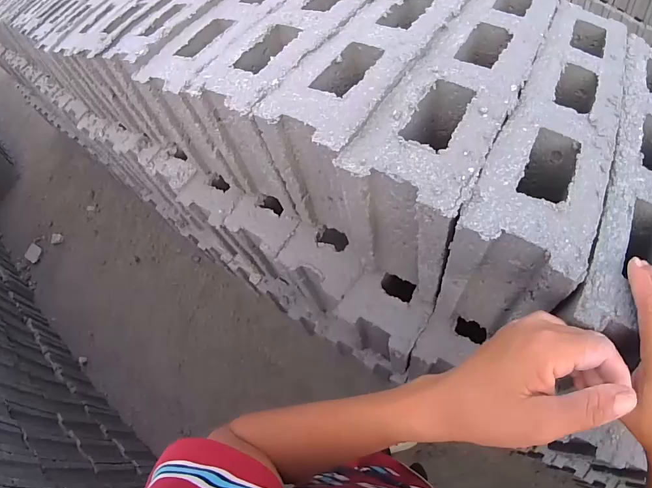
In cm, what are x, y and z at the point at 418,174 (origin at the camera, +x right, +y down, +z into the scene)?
(6.5, -4.8, 27.4)

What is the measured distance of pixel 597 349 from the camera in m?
0.168

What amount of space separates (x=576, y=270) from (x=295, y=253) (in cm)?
32.9

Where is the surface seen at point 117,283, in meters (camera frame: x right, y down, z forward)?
(-0.905, 0.180, 1.577)

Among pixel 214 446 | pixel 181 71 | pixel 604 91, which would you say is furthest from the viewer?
pixel 181 71

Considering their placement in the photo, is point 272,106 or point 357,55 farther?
point 357,55

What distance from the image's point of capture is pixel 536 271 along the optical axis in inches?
10.47

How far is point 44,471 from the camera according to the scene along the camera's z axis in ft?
2.027

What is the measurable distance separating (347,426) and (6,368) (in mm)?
1202

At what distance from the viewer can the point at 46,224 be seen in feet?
6.075

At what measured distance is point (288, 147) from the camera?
0.358 m

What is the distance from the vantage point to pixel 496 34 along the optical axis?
0.356 metres

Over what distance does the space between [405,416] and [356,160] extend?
18.0 centimetres

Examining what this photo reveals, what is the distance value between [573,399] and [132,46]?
1.802 ft

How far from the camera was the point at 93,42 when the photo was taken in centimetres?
45.3

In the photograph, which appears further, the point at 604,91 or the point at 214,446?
the point at 604,91

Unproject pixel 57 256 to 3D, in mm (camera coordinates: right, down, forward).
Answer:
(-1384, 81, 1730)

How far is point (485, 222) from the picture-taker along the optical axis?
0.254 metres

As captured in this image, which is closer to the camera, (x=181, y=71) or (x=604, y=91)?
(x=604, y=91)

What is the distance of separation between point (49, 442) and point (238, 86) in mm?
1012

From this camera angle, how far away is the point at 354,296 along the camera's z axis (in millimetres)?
449

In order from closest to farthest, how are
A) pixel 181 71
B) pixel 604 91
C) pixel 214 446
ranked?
1. pixel 214 446
2. pixel 604 91
3. pixel 181 71

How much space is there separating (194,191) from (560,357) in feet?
1.693
